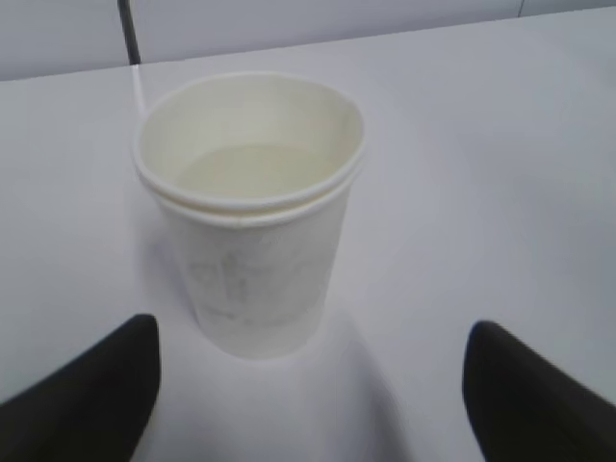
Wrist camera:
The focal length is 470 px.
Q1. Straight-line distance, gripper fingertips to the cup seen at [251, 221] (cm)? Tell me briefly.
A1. The distance separating the cup seen at [251, 221] from the fingertips is 3.5 cm.

